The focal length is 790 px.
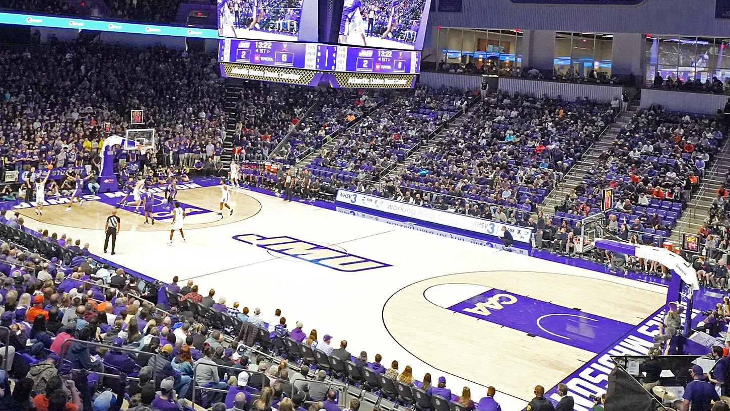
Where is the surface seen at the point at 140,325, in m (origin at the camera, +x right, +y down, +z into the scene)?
(-4.16, 2.23, 14.48)

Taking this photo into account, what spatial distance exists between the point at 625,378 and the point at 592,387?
5.81 metres

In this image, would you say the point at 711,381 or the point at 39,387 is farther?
the point at 711,381

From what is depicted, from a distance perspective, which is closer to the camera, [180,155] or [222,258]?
[222,258]

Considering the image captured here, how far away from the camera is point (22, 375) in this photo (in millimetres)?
8790

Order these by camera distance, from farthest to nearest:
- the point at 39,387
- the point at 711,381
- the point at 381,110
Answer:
1. the point at 381,110
2. the point at 711,381
3. the point at 39,387

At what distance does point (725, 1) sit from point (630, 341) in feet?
68.9

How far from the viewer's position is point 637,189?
29.3 meters

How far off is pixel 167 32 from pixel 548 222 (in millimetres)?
22494

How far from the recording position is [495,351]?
18.3m

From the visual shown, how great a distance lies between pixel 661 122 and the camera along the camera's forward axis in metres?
34.1

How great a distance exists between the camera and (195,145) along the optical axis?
125 ft

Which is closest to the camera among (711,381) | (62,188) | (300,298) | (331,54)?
(711,381)

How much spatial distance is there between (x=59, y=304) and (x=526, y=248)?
18392 millimetres

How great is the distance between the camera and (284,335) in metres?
16.3

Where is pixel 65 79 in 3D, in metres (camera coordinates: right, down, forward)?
(-14.82, -6.24, 38.37)

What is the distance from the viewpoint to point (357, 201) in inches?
1328

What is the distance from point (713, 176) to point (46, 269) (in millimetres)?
24373

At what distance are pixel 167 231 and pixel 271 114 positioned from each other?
1570 cm

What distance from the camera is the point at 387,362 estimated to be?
17.4 m

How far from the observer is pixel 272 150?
3984cm

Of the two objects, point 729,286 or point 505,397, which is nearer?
point 505,397

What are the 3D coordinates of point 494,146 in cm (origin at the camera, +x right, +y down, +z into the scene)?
(563, -255, 3463)
